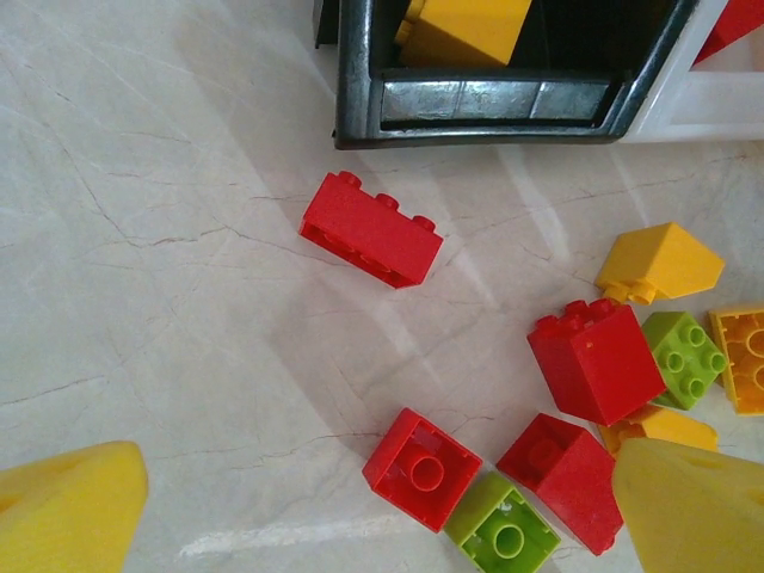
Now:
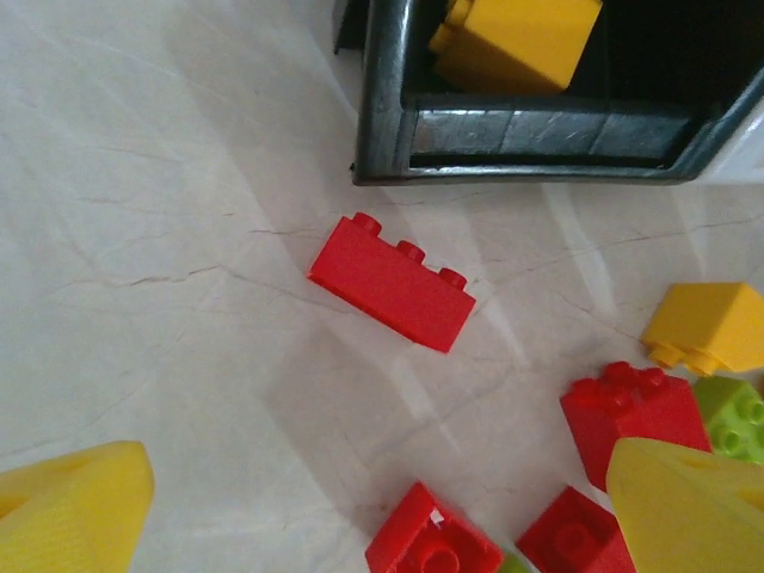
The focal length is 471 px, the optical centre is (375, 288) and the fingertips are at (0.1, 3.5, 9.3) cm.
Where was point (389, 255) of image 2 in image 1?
[370, 203]
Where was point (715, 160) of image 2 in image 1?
[637, 119]
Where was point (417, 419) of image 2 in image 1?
[402, 356]
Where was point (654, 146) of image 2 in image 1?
[584, 108]
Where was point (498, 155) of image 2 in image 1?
[453, 120]
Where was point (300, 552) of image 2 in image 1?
[305, 473]
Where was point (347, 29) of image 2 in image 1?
[325, 24]
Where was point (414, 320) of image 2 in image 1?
[393, 257]
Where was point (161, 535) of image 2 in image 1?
[184, 459]
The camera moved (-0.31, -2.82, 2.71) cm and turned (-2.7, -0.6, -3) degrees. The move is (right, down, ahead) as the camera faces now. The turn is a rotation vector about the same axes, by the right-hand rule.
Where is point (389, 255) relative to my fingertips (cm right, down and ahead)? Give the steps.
In image 1: (370, 203)
Lens distortion: small
Corrected for the turn = (370, 203) rotated by (2.7, 0.6, 3) degrees = (380, 180)
Parallax in y = 180 − 255 = -75 px
Pixels from centre = 180 − 288 = -108 px
Depth = (focal length × move down − pixels from centre × move ahead) / parallax = (471 × (-2.82) − (-108) × 2.71) / (-75) = (-1328.22 − (-292.68)) / (-75) = -1035.54 / (-75) = 13.8 cm
Right of the camera = (x − centre x) × depth / focal length = (389 − 375) × 13.8 / 471 = 0.4 cm
Down from the camera = (y − centre y) × depth / focal length = (255 − 288) × 13.8 / 471 = -1.0 cm
From the fingertips = (right, down, depth) − fingertips = (0.4, -1.0, 13.8) − (0.1, 3.5, 9.3) = (0.3, -4.5, 4.5) cm
Would closing now pinch that exact spot? no
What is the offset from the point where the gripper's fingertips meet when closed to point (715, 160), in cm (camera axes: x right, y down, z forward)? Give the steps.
In image 1: (637, 119)
Lens distortion: small
Corrected for the turn = (637, 119) rotated by (2.7, 0.6, 3) degrees = (658, 107)
Parallax in x = 658 − 715 = -57 px
Pixels from centre = 658 − 375 = 283 px
Depth = (focal length × move right − pixels from centre × move ahead) / parallax = (471 × (-0.31) − 283 × 2.71) / (-57) = (-146.01 − 766.93) / (-57) = -912.94 / (-57) = 16.0 cm
Right of the camera ≈ 11.8 cm
Down from the camera ≈ -4.4 cm
From the fingertips = (right, down, depth) − fingertips = (11.8, -4.4, 16.0) − (0.1, 3.5, 9.3) = (11.7, -7.9, 6.7) cm
Would closing now pinch that exact spot? no
